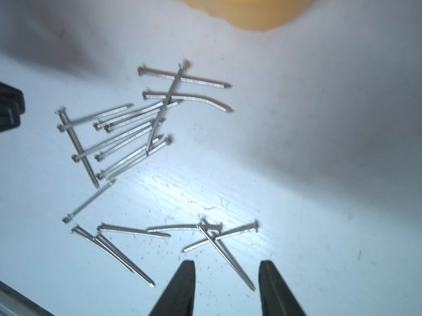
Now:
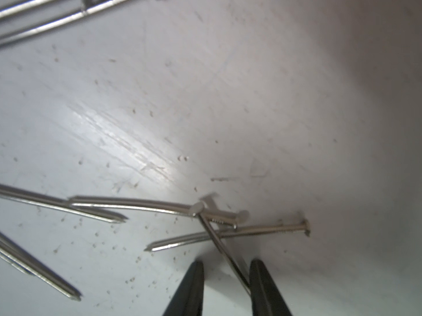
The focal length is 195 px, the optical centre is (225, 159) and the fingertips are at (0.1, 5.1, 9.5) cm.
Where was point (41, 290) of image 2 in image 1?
[136, 282]
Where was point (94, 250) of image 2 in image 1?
[158, 255]
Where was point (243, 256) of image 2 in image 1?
[229, 249]
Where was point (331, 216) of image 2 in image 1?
[267, 219]
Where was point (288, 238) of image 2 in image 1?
[250, 235]
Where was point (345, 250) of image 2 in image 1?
[284, 238]
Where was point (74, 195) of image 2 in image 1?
[148, 227]
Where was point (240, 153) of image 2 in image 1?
[213, 195]
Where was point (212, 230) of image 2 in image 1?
[209, 236]
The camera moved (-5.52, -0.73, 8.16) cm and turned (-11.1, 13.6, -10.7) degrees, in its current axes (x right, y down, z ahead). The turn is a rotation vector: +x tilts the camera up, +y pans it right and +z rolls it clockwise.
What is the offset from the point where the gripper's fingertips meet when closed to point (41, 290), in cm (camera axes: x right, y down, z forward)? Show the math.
In image 1: (136, 282)
Lens distortion: small, but non-square pixels can throw off triangulation
Depth ≈ 9.8 cm
Right of the camera ≈ -9.3 cm
Down from the camera ≈ 6.2 cm
From the fingertips = (right, down, depth) − fingertips = (-9.3, 6.2, 9.8) − (0.1, 5.1, 9.5) = (-9.4, 1.1, 0.3) cm
If I closed now, would that point be between the fingertips? no
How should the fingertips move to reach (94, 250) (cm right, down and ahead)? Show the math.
In image 1: (158, 255)
Lens distortion: small, but non-square pixels can throw off triangulation
Depth ≈ 9.0 cm
Right of the camera ≈ -6.1 cm
Down from the camera ≈ 3.9 cm
From the fingertips = (right, down, depth) − fingertips = (-6.1, 3.9, 9.0) − (0.1, 5.1, 9.5) = (-6.2, -1.2, -0.5) cm
If I closed now, would that point be between the fingertips? no
